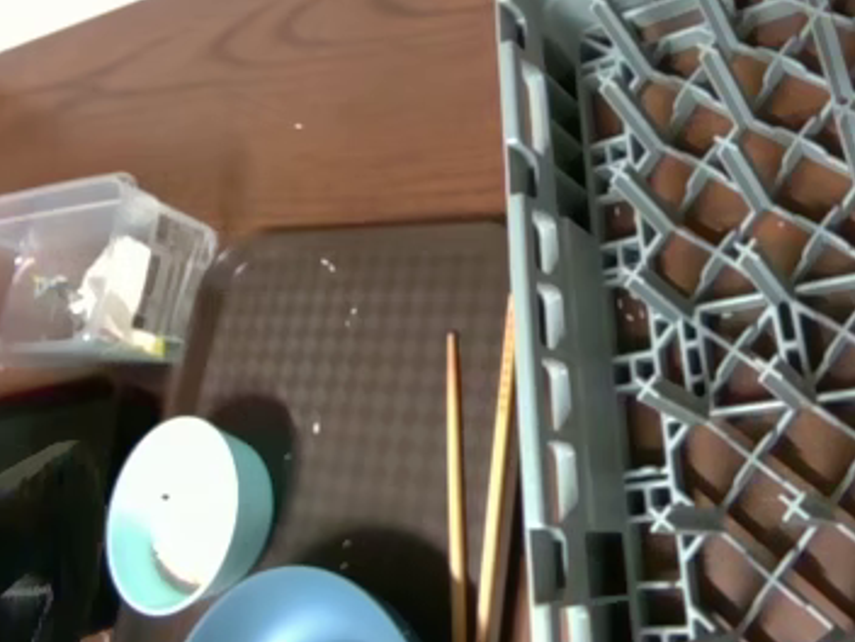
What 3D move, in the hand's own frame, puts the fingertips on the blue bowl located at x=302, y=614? Left: 12.8 cm; down: 34.1 cm; forward: 25.7 cm
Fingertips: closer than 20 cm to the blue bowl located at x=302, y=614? No
